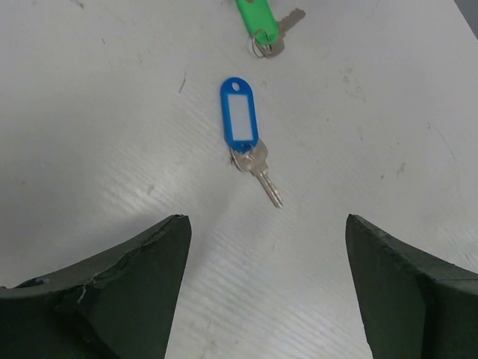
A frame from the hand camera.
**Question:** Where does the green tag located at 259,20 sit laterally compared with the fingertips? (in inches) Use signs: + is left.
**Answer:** 0.2

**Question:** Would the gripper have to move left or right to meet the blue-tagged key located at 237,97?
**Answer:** left

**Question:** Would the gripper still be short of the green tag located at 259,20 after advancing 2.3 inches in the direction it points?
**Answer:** Yes.

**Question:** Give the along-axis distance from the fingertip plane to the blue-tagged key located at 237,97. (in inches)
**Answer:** 3.6

